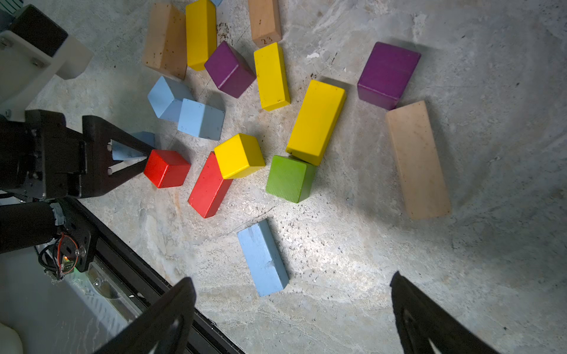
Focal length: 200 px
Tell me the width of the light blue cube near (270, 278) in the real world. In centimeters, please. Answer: The light blue cube near (270, 278): about 3.2 centimeters.
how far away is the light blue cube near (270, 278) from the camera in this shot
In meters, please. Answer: It's about 0.183 meters away.
